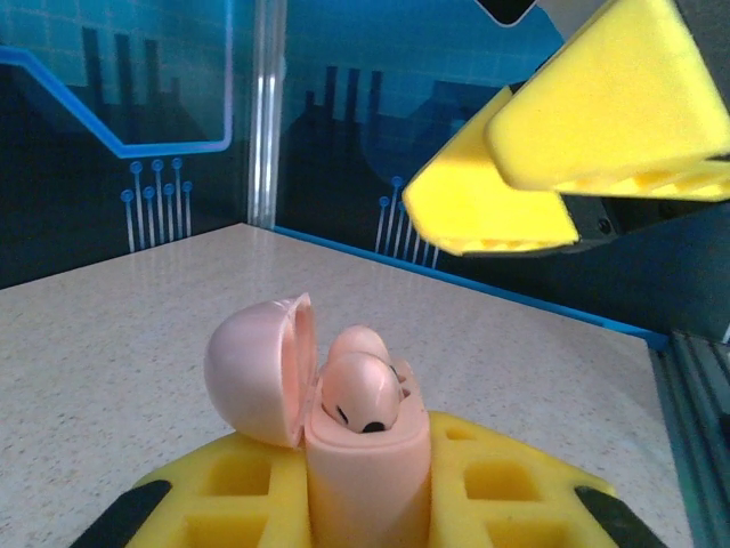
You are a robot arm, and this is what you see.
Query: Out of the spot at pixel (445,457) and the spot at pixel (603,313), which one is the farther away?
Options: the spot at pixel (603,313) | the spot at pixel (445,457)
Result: the spot at pixel (603,313)
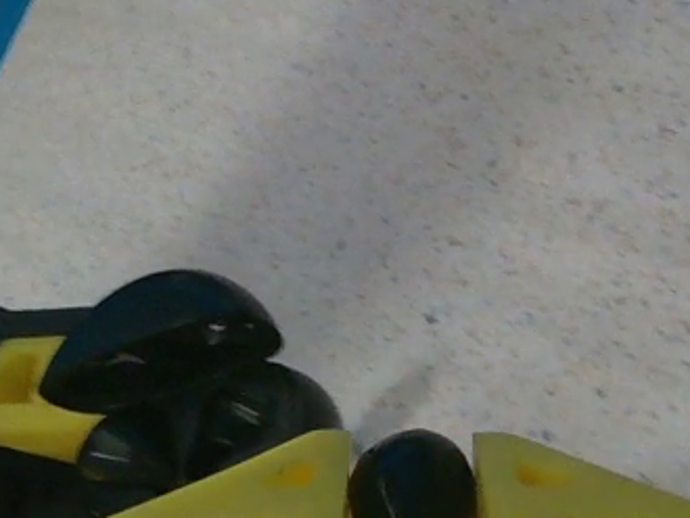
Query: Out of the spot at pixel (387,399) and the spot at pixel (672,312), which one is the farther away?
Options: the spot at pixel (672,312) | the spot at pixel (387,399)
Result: the spot at pixel (387,399)
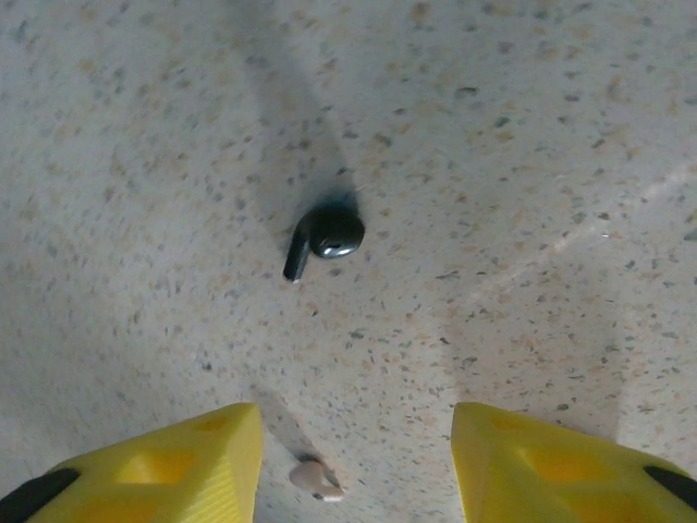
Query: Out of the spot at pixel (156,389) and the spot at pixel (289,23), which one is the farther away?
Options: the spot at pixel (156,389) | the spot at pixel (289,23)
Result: the spot at pixel (156,389)
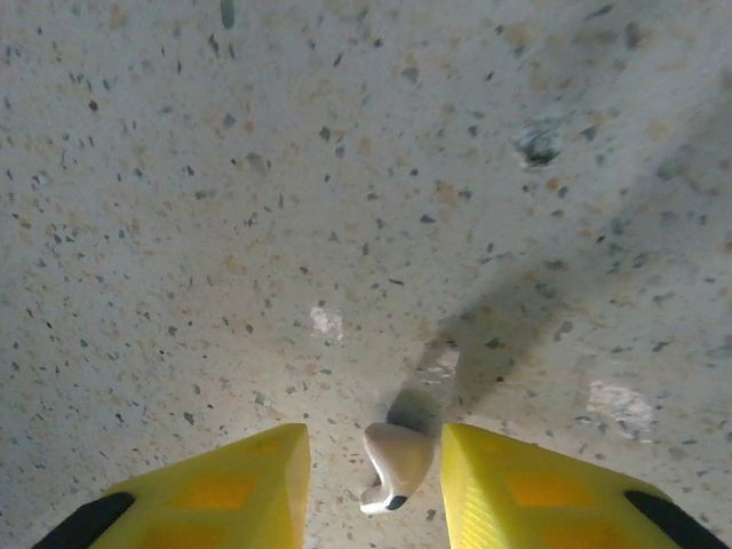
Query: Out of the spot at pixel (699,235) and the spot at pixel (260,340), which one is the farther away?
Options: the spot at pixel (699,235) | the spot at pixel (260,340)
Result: the spot at pixel (260,340)
